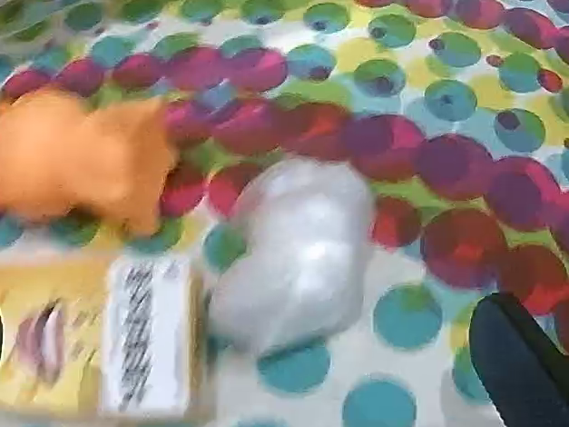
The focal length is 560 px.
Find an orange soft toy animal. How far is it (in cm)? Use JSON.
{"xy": [80, 169], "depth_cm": 19.3}
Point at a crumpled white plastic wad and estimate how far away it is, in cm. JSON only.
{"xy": [302, 255], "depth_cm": 16.3}
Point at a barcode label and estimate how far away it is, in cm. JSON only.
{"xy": [149, 338], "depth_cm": 15.9}
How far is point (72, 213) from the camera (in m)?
0.226
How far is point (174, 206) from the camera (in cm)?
22.2
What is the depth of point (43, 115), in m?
0.203
